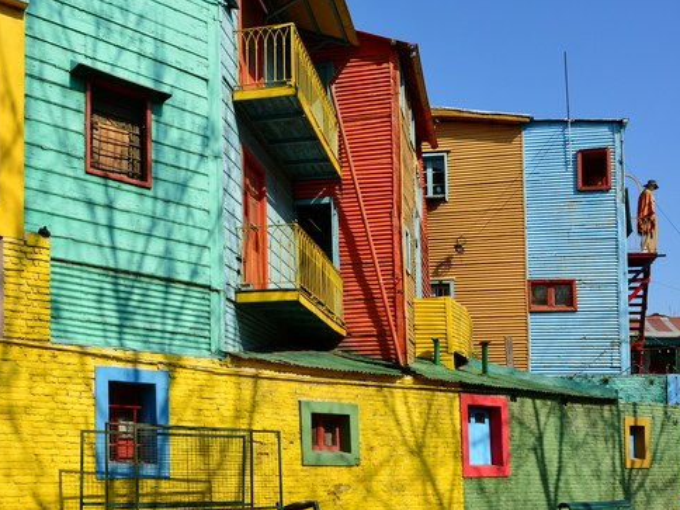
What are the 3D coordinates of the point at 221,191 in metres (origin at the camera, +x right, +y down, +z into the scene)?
(-1.67, -0.89, 15.03)

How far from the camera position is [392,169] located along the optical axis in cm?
2068

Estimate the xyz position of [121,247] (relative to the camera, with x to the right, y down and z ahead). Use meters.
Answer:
(-2.78, -0.09, 13.54)

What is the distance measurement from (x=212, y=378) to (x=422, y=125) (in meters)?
13.5

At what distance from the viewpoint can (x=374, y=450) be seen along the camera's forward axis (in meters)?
16.6

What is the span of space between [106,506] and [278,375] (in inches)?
144

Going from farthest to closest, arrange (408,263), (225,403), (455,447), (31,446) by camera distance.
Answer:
(408,263) → (455,447) → (225,403) → (31,446)

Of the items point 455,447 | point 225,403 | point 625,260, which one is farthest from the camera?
point 625,260

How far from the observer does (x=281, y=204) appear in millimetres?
19673

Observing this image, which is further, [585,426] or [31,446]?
[585,426]

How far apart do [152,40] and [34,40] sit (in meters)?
1.95

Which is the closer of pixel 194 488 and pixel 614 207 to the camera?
pixel 194 488

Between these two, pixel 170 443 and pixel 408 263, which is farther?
pixel 408 263

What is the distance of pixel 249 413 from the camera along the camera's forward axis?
1458 cm

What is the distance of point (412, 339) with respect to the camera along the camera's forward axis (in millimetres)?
21778

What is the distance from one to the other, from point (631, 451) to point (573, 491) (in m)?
2.34

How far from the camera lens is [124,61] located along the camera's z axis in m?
14.0

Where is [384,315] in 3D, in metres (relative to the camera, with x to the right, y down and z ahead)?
(0.83, 1.13, 19.99)

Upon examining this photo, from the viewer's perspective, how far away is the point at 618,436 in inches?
849

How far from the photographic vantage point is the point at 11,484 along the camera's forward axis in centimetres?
1153

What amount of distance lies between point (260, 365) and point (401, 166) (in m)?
7.41

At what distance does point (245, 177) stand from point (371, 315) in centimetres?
443

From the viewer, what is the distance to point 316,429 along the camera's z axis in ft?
52.4
